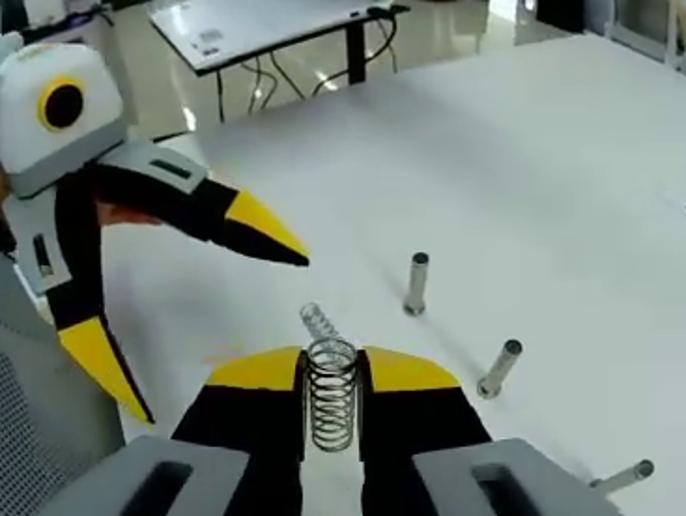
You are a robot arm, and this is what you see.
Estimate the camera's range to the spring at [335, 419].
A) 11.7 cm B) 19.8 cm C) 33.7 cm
A
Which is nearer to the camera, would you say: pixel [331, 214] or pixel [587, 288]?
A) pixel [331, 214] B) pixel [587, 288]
B
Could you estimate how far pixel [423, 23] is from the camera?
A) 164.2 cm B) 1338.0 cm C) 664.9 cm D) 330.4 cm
D
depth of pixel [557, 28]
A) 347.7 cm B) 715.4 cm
A
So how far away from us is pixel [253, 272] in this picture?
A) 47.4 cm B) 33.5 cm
B
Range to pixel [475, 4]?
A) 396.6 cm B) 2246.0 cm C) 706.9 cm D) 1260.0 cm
A
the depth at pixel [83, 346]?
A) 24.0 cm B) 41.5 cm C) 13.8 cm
C
